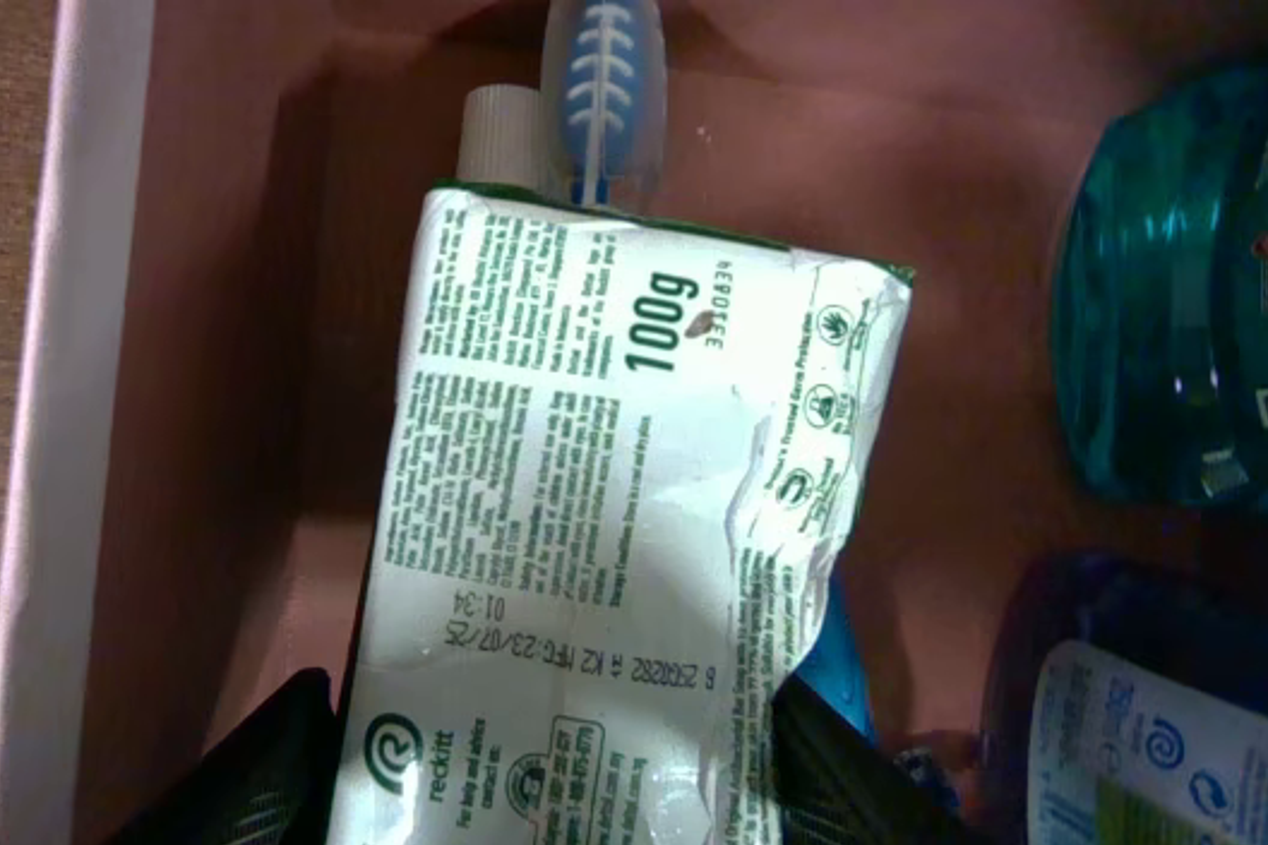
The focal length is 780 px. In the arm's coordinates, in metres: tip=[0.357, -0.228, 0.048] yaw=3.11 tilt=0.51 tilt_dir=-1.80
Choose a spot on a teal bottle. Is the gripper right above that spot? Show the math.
Teal bottle: pixel (1185, 267)
Where the gripper would land: (543, 710)
Error right in the picture ≈ 0.112 m
Error up in the picture ≈ 0.066 m
Picture right, in the arm's axes = (cos(yaw), sin(yaw)) = (cos(3.11), sin(3.11)) = (-1.000, 0.032)
Picture up, in the arm's axes = (-sin(yaw), cos(yaw)) = (-0.032, -1.000)
Move = error right × picture right + error up × picture up = 0.112 × (-1.000, 0.032) + 0.066 × (-0.032, -1.000) = (-0.114, -0.062) m
Goal = tip + move = (0.357, -0.228) + (-0.114, -0.062) = (0.243, -0.290) m
Length of the move = √((-0.114)² + (-0.062)²) = 0.130 m
Lined up (within 0.02 m)? 0.130 ≥ 0.02, so no
